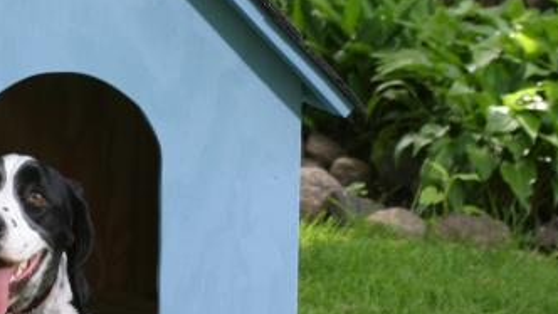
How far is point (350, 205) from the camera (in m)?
6.703
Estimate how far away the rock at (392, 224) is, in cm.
654.3
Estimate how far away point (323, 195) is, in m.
6.730
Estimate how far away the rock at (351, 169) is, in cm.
718.4
